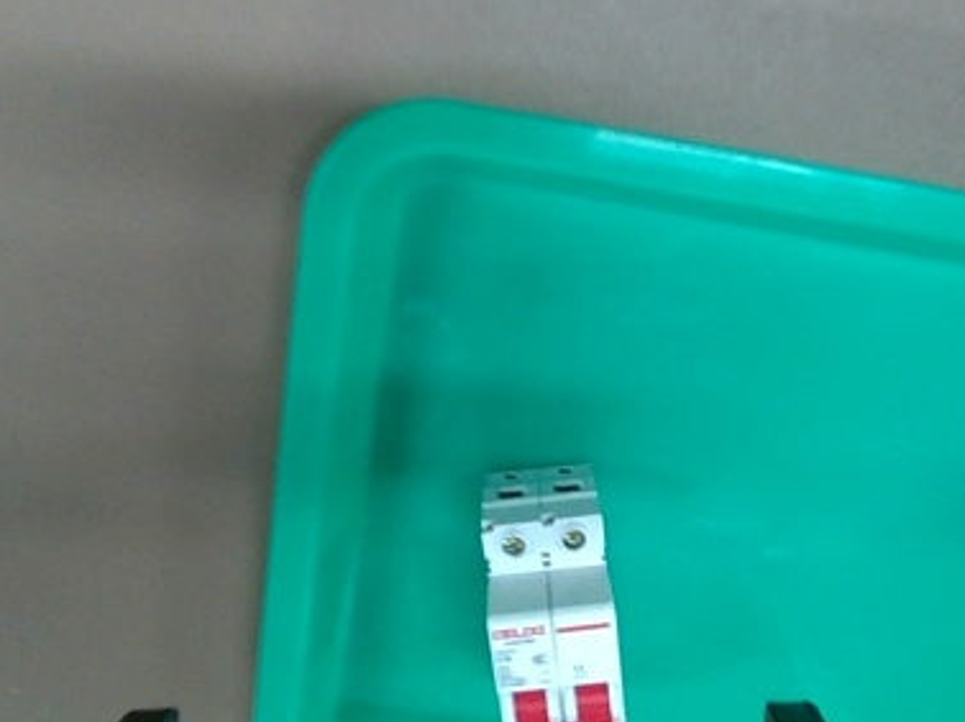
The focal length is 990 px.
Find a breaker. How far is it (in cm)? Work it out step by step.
Pixel: (556, 615)
Opposite edges: (486, 621), (614, 607)
Size in the image = sqrt((614 - 486)^2 + (621 - 607)^2) = 129 px
Physical size: about 3.5 cm
Depth = focal length * physical size / size in the image = 990 * 3.5 / 129 = 26.9 cm
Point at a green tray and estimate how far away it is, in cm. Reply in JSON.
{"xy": [866, 410], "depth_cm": 32.3}
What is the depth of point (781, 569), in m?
0.34
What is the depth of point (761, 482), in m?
0.33
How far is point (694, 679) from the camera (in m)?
0.35
